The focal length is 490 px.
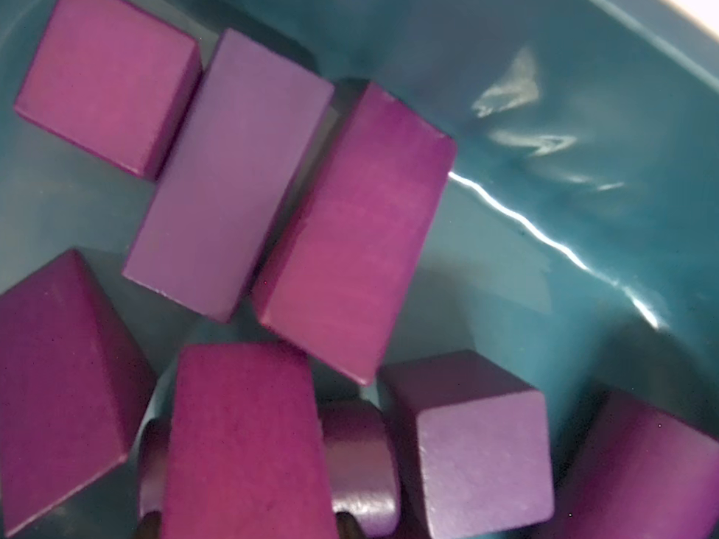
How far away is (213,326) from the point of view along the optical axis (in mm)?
132

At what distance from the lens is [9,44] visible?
108 mm

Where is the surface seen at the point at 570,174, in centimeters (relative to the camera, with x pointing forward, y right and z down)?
(12.6, 4.5, -2.0)

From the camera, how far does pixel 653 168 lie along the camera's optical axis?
11.1 cm

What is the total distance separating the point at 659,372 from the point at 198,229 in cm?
13.8

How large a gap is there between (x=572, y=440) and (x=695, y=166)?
8.8cm

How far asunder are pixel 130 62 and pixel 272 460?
3.11 inches

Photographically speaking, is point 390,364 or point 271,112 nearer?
point 271,112

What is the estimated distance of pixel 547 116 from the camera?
10.9 centimetres

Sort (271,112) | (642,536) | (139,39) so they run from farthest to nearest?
(642,536) > (271,112) > (139,39)

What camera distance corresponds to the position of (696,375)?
6.36 inches

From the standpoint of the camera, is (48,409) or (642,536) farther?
(642,536)

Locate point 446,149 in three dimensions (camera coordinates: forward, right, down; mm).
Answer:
(130, 20, -28)

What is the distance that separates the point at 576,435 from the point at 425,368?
0.176 feet

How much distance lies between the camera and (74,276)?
107 mm

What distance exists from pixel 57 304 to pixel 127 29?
0.06 m

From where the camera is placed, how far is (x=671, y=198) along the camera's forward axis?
0.12 meters

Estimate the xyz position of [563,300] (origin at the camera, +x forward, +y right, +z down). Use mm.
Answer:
(159, 55, 8)

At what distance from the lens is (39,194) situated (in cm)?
11.5

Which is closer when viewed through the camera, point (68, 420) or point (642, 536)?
point (68, 420)

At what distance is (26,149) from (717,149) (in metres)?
0.14

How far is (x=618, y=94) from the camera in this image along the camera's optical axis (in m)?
0.09

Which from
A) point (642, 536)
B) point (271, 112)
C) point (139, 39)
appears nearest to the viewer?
point (139, 39)
